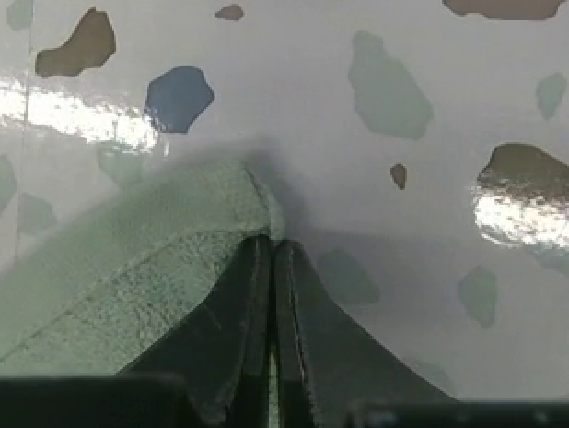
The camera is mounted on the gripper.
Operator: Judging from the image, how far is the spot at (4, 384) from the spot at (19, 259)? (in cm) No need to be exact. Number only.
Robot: 14
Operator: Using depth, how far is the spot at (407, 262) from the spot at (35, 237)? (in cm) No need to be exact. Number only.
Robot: 8
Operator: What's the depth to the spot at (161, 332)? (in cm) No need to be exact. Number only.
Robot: 16
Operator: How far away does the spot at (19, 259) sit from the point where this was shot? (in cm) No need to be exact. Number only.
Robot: 16
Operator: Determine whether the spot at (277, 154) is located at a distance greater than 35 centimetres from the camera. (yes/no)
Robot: no
